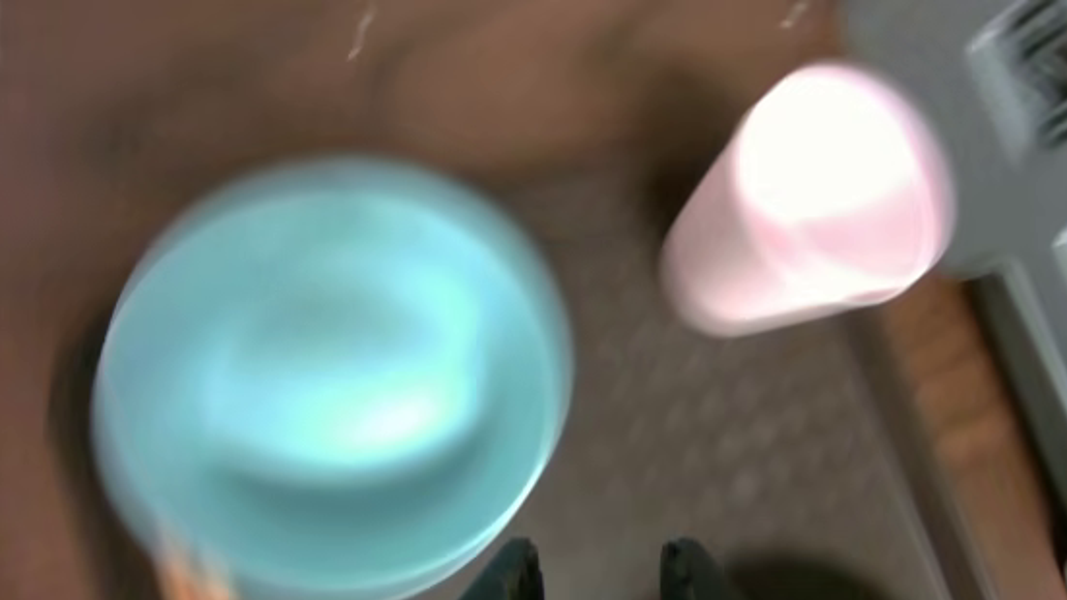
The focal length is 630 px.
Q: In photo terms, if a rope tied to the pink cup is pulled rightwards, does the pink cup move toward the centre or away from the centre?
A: away from the centre
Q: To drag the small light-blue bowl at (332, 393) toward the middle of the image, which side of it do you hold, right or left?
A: right
